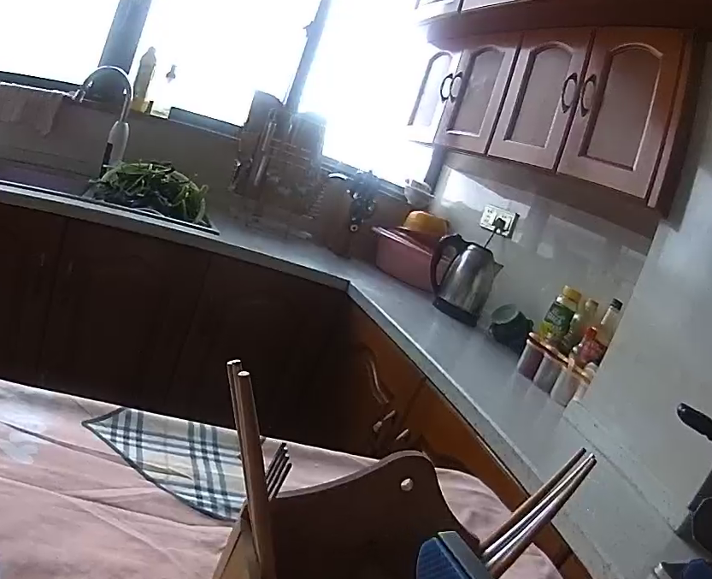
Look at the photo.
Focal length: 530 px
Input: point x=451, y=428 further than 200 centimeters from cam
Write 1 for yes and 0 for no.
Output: 0
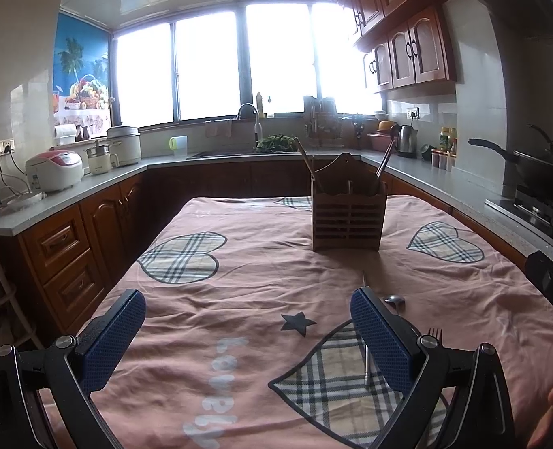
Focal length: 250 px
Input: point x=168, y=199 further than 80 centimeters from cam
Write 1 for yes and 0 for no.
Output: 1
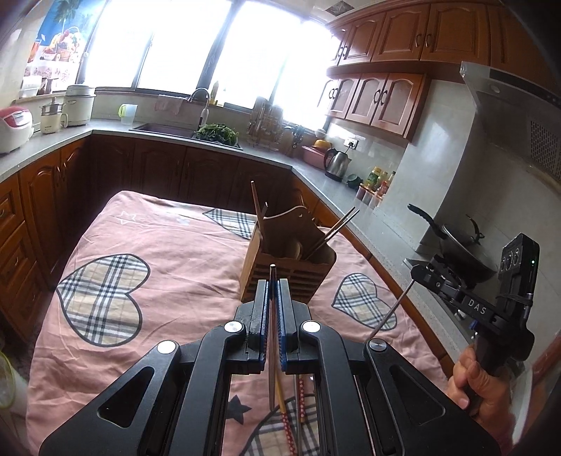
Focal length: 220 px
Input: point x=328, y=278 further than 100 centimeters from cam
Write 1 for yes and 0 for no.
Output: 0
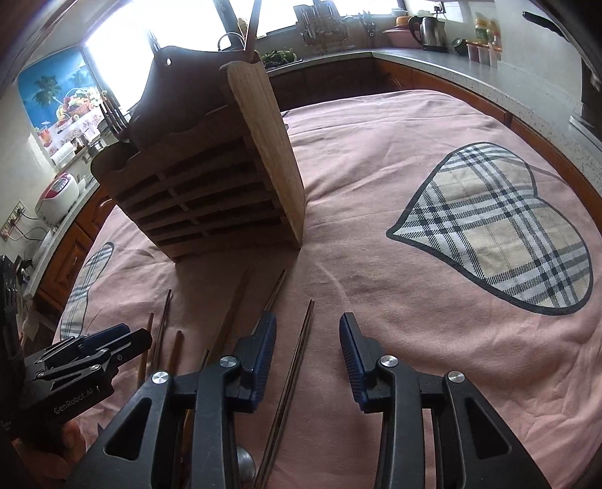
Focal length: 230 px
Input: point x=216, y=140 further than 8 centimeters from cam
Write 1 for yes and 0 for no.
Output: 1
